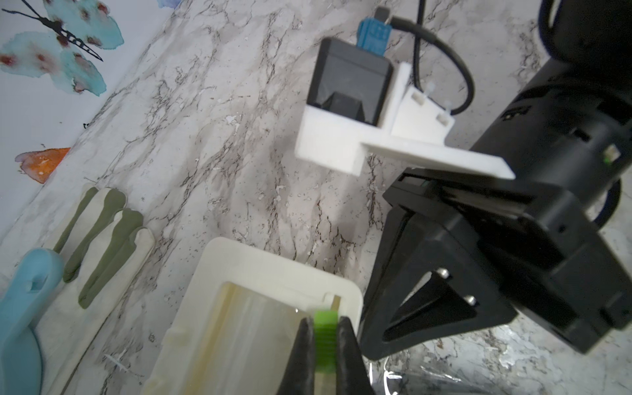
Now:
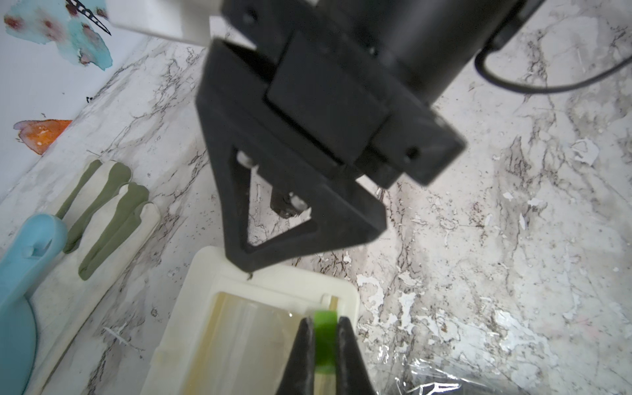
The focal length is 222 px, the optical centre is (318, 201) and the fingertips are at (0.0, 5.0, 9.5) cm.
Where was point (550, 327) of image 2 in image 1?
[552, 340]
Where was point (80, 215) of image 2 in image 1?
[78, 243]
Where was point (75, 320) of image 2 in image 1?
[76, 349]
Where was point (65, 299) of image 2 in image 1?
[67, 328]
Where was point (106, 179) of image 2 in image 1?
[102, 206]
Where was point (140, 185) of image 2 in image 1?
[134, 211]
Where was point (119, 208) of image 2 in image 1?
[115, 235]
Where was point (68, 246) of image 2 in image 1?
[68, 275]
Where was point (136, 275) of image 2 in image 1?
[134, 300]
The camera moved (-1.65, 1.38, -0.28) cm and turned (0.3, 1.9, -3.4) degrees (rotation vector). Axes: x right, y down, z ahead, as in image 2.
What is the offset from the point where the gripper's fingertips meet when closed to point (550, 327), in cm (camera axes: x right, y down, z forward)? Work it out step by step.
Match in image 1: (552, 340)
Lens distortion: small
With the camera's turn undone = (552, 340) rotated by (-0.3, -1.9, 3.4) degrees = (529, 350)
Parallax in y = 350 - 327 = 23 px
Pixels from centre = 350 - 201 = 149 px
Depth = (focal length * move down - pixels from centre * move ahead) / parallax = (222 * 1.38 - 149 * (-0.28)) / 23 = (306.36 - (-41.72)) / 23 = 348.08 / 23 = 15.1 cm
Right of the camera ≈ 15.9 cm
Down from the camera ≈ 8.1 cm
Offset = (right, down, depth) - fingertips = (15.9, 8.1, 15.1) - (0.0, 5.0, 9.5) = (15.9, 3.1, 5.6) cm
Between the fingers? no
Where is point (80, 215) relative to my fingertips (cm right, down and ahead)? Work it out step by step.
Match in image 1: (78, 243)
Lens distortion: small
With the camera's turn undone = (78, 243) rotated by (-0.3, -1.9, 3.4) degrees = (59, 231)
Parallax in x = 59 - 80 = -21 px
Pixels from centre = 59 - 318 = -259 px
Depth = (focal length * move right - pixels from centre * move ahead) / parallax = (222 * (-1.65) - (-259) * (-0.28)) / (-21) = (-366.3 - 72.52) / (-21) = -438.82 / (-21) = 20.9 cm
Right of the camera ≈ -22.6 cm
Down from the camera ≈ 1.2 cm
Offset = (right, down, depth) - fingertips = (-22.6, 1.2, 20.9) - (0.0, 5.0, 9.5) = (-22.6, -3.8, 11.4) cm
Between the fingers? no
